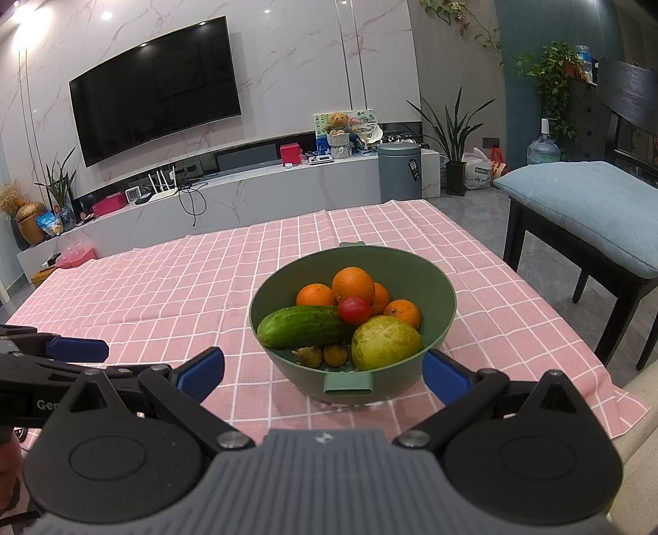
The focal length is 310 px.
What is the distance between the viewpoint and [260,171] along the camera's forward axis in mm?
1784

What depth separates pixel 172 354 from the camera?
342 mm

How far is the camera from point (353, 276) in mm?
312

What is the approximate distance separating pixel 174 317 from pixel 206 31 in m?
1.811

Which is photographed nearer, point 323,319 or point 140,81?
point 323,319

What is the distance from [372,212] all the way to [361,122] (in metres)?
1.402

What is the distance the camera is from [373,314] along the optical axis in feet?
1.078

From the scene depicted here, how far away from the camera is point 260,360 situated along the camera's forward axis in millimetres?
320

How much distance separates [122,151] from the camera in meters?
1.579

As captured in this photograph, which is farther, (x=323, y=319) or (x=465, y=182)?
(x=465, y=182)

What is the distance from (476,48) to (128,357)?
8.356 ft

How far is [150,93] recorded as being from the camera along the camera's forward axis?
1.421 metres

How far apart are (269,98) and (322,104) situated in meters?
0.335

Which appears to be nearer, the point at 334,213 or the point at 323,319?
the point at 323,319

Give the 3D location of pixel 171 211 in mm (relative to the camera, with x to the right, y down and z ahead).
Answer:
(-939, -394, 1686)

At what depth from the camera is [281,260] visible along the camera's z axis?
51.7 cm

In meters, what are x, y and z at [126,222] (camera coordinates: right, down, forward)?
(-1.283, -0.344, 1.663)

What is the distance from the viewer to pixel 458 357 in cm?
28.9

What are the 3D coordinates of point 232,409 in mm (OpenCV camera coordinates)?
(-89, 128, 265)

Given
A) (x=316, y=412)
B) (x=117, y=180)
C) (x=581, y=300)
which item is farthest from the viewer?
(x=117, y=180)

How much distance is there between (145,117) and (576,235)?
6.960 feet

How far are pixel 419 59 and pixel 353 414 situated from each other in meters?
2.184

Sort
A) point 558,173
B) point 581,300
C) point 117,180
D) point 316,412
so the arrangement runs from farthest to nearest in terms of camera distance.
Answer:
point 117,180 > point 581,300 > point 558,173 > point 316,412
